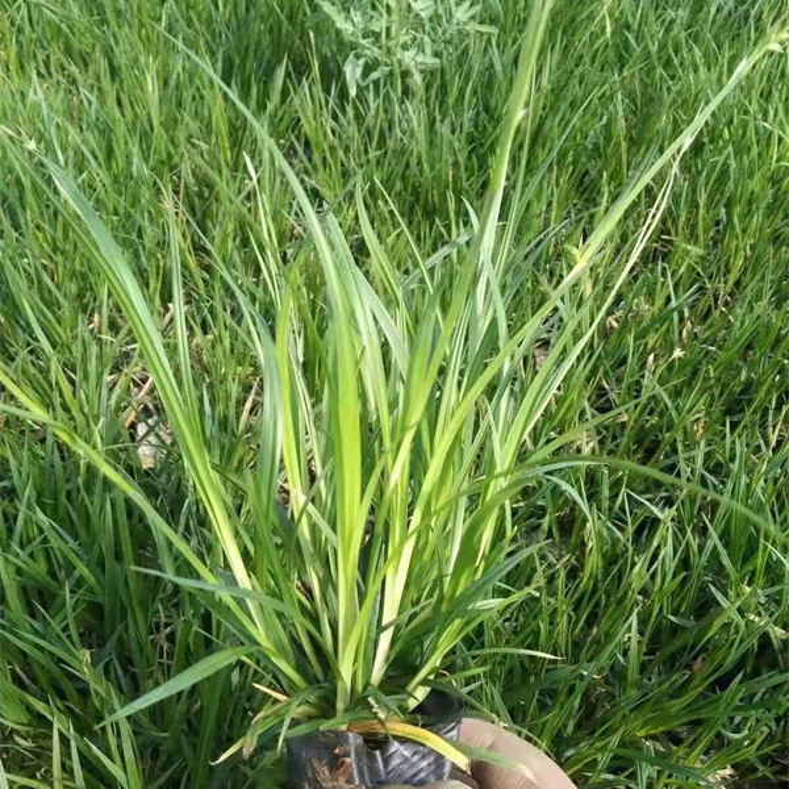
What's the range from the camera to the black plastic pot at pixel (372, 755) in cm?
67.0 cm.
